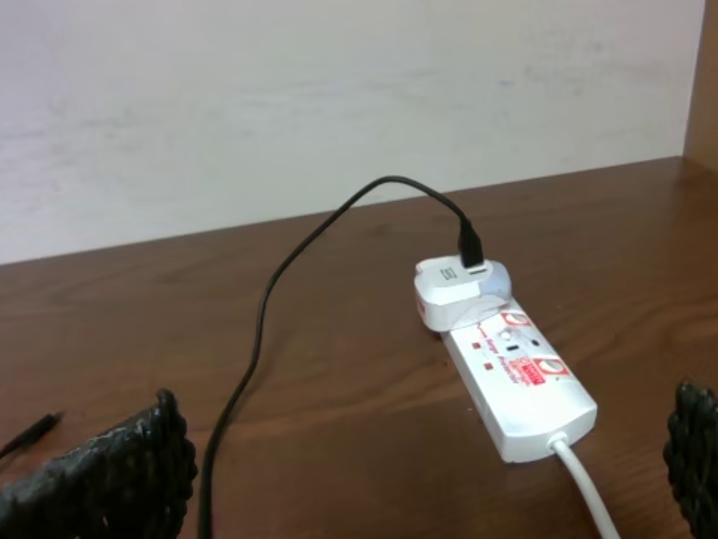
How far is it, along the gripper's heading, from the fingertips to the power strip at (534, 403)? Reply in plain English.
That'd be 6.1 inches.
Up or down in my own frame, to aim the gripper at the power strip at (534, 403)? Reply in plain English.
Move the gripper down.
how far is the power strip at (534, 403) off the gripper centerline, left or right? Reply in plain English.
Something like 2.7 inches right.
